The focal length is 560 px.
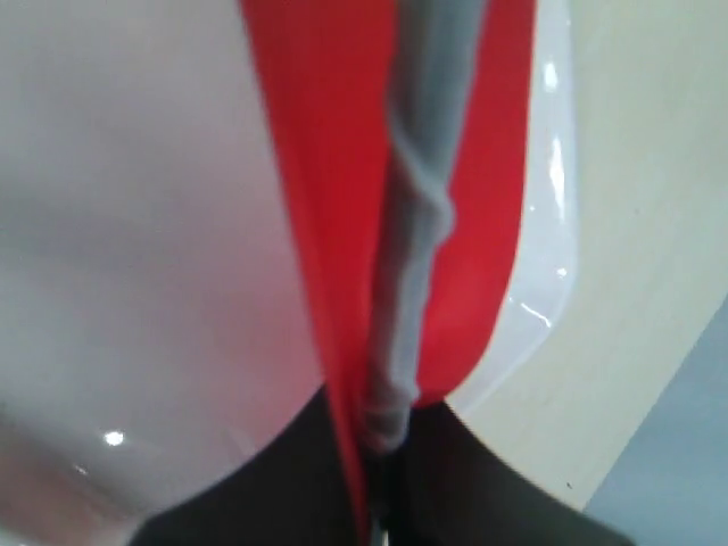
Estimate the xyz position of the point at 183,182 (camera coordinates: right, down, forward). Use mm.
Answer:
(-47, -18, 148)

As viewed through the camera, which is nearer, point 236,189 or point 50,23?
point 50,23

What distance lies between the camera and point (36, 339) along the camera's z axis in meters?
0.138

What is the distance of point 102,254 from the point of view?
0.141m

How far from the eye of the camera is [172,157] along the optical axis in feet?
0.470

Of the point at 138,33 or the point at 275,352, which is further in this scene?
the point at 275,352

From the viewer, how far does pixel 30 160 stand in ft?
0.400

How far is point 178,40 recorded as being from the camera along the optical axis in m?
0.133

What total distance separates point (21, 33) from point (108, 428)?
0.348ft

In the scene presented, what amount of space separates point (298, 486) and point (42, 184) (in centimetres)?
9.6

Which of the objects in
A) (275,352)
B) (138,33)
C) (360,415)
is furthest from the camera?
(275,352)

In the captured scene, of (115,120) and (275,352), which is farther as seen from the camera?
(275,352)

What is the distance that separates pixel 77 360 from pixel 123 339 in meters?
0.012

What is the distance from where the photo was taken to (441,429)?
8.4 centimetres

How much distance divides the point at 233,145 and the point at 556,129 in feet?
0.520

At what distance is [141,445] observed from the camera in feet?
0.564

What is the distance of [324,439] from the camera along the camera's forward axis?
79 mm

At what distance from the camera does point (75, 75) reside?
12.2 centimetres

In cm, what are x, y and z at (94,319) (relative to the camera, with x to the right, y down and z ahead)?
(-6.9, 1.8, 14.6)

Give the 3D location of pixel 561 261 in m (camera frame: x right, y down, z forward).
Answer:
(0.106, 0.006, 0.301)

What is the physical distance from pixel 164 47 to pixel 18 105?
0.111 ft

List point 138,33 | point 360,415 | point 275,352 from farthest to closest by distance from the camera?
1. point 275,352
2. point 138,33
3. point 360,415
